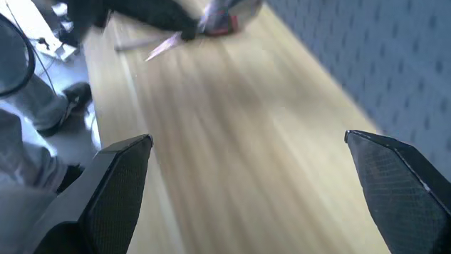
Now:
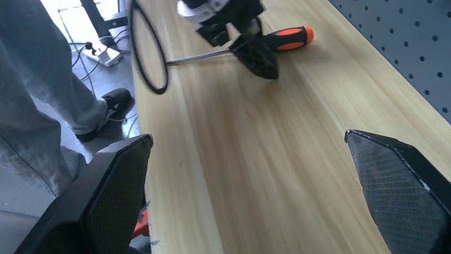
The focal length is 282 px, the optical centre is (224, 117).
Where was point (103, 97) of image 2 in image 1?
[63, 91]
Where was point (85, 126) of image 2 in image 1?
[46, 121]
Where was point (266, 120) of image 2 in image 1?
[199, 91]
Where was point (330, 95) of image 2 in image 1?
[250, 68]
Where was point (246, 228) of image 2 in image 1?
[182, 170]
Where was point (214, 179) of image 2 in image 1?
[157, 138]
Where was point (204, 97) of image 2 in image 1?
[148, 76]
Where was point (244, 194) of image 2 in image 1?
[181, 146]
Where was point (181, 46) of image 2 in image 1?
[130, 37]
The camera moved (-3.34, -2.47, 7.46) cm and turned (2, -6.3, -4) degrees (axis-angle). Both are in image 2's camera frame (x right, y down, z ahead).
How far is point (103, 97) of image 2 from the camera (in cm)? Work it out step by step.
Match in image 1: (63, 91)
Lens distortion: small
Corrected for the turn = (63, 91) rotated by (-2, 6.3, 4) degrees = (104, 93)
Parallax in y = 93 - 97 = -4 px, too small to triangulate
Depth ≈ 121.3 cm
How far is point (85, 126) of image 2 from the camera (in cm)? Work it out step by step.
Match in image 1: (46, 121)
Lens distortion: small
Corrected for the turn = (46, 121) rotated by (-2, 6.3, 4) degrees = (86, 120)
Parallax in y = 120 - 126 = -6 px, too small to triangulate
Depth ≈ 107.0 cm
